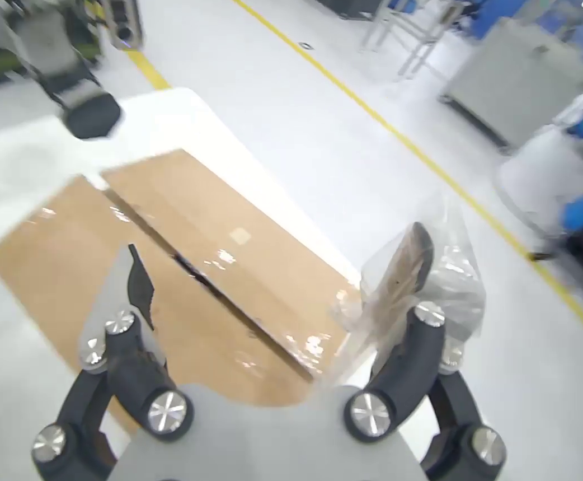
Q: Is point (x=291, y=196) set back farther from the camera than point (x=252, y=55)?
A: no
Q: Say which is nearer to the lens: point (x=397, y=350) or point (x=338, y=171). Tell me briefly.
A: Weighing point (x=397, y=350) against point (x=338, y=171) for camera distance, the nearer is point (x=397, y=350).
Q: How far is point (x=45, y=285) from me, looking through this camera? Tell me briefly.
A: In camera coordinates, point (x=45, y=285) has a depth of 0.23 metres.
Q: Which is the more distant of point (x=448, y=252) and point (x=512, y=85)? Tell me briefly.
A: Measured from the camera, the farther of point (x=448, y=252) and point (x=512, y=85) is point (x=512, y=85).
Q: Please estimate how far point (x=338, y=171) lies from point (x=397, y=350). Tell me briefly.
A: The Euclidean distance from point (x=338, y=171) to point (x=397, y=350) measures 1.69 metres.
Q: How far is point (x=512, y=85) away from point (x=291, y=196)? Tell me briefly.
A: As the crow flies, point (x=512, y=85) to point (x=291, y=196) is 2.59 metres.
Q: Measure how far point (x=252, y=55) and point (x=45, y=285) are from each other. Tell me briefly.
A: A straight line from point (x=252, y=55) to point (x=45, y=285) would be 2.38 metres long.
